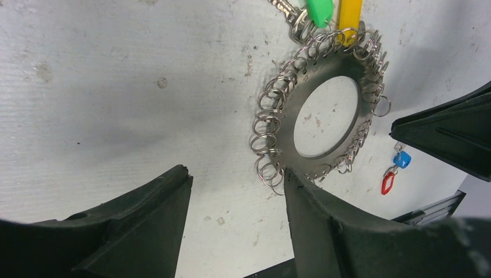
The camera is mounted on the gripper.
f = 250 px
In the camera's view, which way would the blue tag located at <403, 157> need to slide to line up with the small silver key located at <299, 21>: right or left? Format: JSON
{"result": "left"}

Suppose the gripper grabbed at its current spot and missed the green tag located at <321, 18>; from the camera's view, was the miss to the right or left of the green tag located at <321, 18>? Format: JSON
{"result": "left"}

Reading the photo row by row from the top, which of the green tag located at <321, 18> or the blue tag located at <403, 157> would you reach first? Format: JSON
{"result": "the green tag"}

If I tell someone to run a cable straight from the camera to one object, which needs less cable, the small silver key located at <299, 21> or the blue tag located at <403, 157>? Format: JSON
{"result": "the small silver key"}

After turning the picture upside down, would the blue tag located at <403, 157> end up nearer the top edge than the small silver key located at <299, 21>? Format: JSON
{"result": "yes"}

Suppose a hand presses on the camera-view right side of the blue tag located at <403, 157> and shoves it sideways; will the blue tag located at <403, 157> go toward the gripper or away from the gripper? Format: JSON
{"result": "toward the gripper"}

